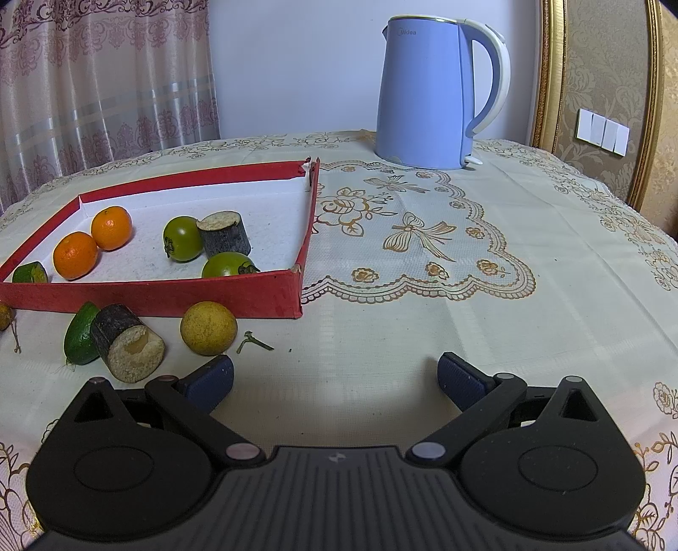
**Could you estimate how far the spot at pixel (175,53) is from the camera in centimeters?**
Approx. 89.5 centimeters.

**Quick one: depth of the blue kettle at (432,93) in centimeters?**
Approx. 36.0 centimeters.

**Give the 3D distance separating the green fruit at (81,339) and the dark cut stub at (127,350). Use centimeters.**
Approx. 4.6 centimeters.

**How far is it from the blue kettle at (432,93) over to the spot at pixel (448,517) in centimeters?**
Approx. 44.9 centimeters.

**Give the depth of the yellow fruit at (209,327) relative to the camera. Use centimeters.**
Approx. 15.0 centimeters.

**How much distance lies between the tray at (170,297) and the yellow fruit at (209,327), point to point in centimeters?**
Approx. 3.8 centimeters.

